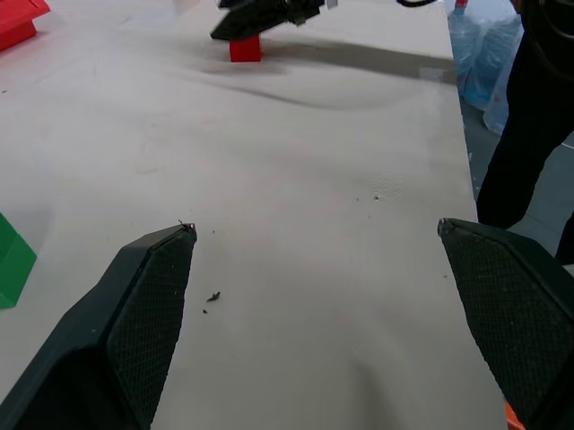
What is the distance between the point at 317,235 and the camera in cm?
18.8

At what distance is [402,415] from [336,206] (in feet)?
0.364

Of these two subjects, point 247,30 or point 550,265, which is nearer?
point 550,265

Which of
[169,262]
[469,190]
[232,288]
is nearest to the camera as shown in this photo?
[169,262]

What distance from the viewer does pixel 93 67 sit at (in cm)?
34.8

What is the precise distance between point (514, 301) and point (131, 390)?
0.075 m

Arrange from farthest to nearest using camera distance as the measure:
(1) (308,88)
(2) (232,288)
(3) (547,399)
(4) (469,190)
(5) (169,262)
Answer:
(1) (308,88) > (4) (469,190) > (2) (232,288) > (5) (169,262) > (3) (547,399)

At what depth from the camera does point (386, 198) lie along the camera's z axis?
20.9cm

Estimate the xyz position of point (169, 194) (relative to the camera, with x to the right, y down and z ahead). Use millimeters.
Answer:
(-72, -13, 214)

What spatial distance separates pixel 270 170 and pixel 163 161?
0.073 meters

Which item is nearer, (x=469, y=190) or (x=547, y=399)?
(x=547, y=399)

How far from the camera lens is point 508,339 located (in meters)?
0.071

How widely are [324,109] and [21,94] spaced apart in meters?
0.269

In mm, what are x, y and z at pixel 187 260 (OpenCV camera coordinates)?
(-27, 12, 96)

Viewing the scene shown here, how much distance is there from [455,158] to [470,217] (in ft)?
0.191

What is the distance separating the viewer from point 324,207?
0.204 meters

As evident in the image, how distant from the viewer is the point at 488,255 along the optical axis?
0.079 meters

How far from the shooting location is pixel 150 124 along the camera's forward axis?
0.888 ft

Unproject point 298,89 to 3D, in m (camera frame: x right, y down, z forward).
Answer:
(0.010, -0.111, 0.307)

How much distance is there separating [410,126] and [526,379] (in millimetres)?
228

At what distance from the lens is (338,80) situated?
32.0 centimetres

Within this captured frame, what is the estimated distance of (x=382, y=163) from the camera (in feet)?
0.767

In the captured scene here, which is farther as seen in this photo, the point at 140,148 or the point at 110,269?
the point at 140,148
